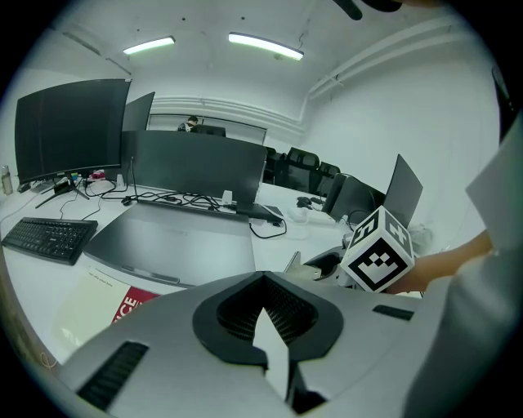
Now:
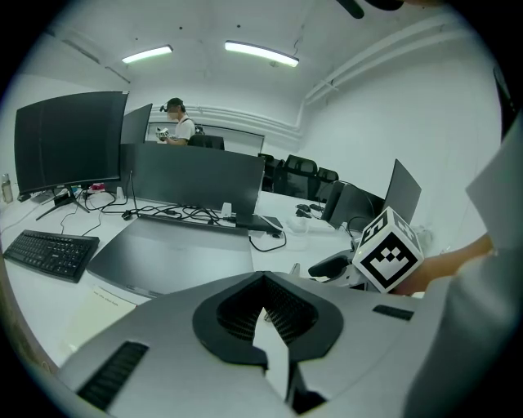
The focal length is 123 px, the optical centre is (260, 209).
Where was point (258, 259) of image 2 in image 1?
[258, 245]
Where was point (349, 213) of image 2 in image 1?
[350, 206]
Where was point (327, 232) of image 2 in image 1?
[327, 223]
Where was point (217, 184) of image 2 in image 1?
[219, 171]
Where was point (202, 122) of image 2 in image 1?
[204, 114]
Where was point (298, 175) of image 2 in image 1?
[300, 169]
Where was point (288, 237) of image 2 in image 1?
[288, 226]
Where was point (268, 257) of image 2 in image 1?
[268, 244]
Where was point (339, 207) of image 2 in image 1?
[340, 201]
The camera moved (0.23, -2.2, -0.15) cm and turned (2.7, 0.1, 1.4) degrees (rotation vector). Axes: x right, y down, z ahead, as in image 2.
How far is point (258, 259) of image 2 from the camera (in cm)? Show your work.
Match in image 1: (258, 245)
Lens distortion: small
With the camera's turn undone = (258, 245) rotated by (-2.7, -0.1, -1.4) degrees = (259, 251)
Disparity in y = 251 − 259 = -8 px, too small to triangulate
Estimated depth ≈ 31.7 cm
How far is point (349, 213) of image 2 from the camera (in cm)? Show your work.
Match in image 1: (350, 206)
Lens distortion: too large to triangulate
Estimated depth ≈ 58.5 cm
